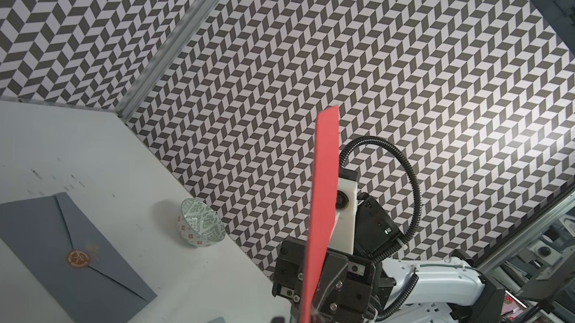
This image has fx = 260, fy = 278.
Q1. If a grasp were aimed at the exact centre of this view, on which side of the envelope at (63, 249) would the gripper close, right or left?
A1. right

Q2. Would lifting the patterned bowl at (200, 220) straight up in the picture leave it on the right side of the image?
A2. no

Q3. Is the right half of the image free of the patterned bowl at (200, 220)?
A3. yes

